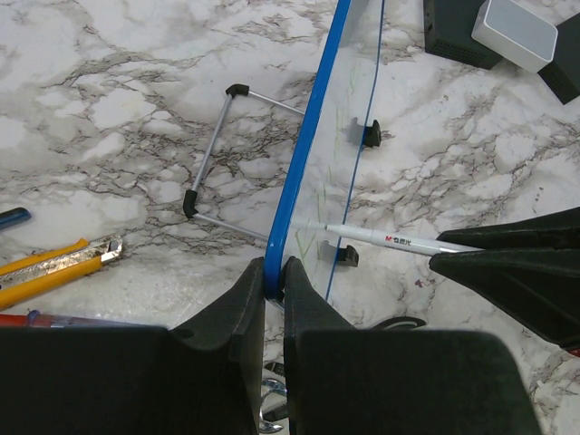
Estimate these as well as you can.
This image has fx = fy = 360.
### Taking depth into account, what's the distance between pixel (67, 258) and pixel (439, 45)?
47.8 centimetres

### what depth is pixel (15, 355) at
3.3 centimetres

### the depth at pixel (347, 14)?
16.3 centimetres

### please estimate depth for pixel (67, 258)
28.8 centimetres

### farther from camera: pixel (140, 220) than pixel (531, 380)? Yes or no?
No

